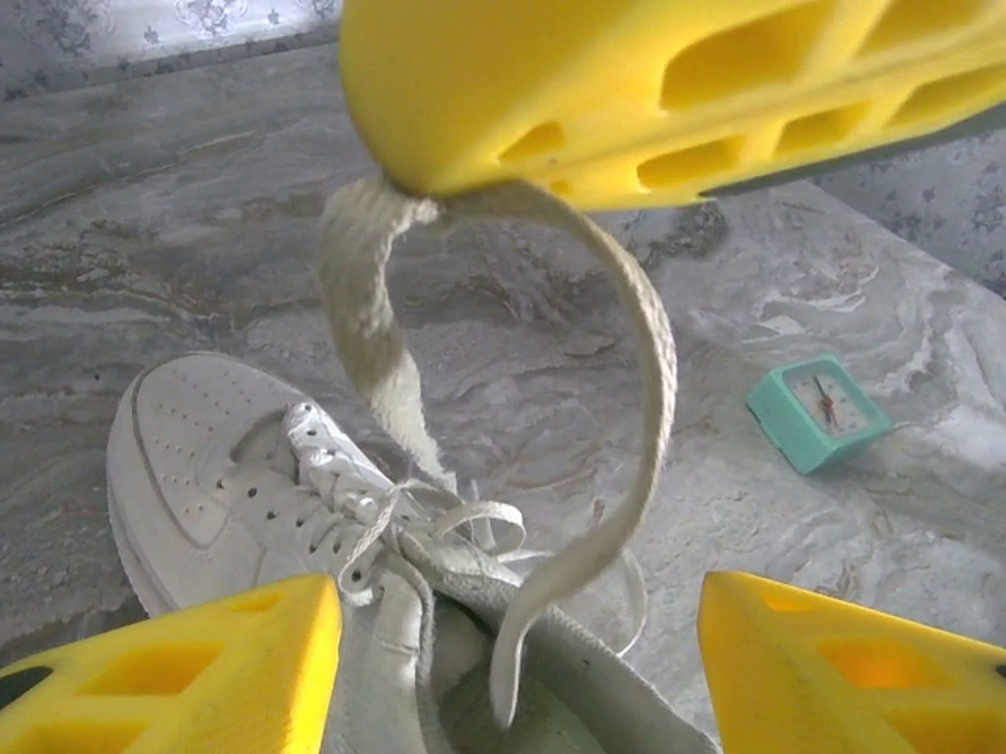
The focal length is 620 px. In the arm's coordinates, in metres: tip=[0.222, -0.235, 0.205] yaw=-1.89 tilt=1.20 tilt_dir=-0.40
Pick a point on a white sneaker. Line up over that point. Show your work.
White sneaker: pixel (242, 490)
Spot straight below the gripper: (519, 609)
Error right in the image ~ -0.080 m
Error up in the image ~ 0.085 m
Image right, in the arm's axes = (cos(yaw), sin(yaw)) = (cos(-1.89), sin(-1.89)) = (-0.314, -0.949)
Image up, in the arm's axes = (-sin(yaw), cos(yaw)) = (0.949, -0.314)
Move = error right * image right + error up * image up = -0.080 * (-0.314, -0.949) + 0.085 * (0.949, -0.314) = (0.106, 0.049) m
Target = tip + move = (0.222, -0.235) + (0.106, 0.049) = (0.328, -0.186) m
Distance to move = sqrt(0.106**2 + 0.049**2) = 0.117 m
Lined up to begin with (within 0.02 m)? 0.117 >= 0.02, so no
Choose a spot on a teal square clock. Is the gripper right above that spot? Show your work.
Teal square clock: pixel (811, 409)
Spot straight below the gripper: (519, 609)
Error right in the image ~ 0.211 m
Error up in the image ~ 0.200 m
Image right, in the arm's axes = (cos(yaw), sin(yaw)) = (cos(-1.89), sin(-1.89)) = (-0.314, -0.949)
Image up, in the arm's axes = (-sin(yaw), cos(yaw)) = (0.949, -0.314)
Move = error right * image right + error up * image up = 0.211 * (-0.314, -0.949) + 0.200 * (0.949, -0.314) = (0.124, -0.263) m
Target = tip + move = (0.222, -0.235) + (0.124, -0.263) = (0.346, -0.498) m
Distance to move = sqrt(0.124**2 + (-0.263)**2) = 0.291 m
Lined up (within 0.02 m)? 0.291 >= 0.02, so no
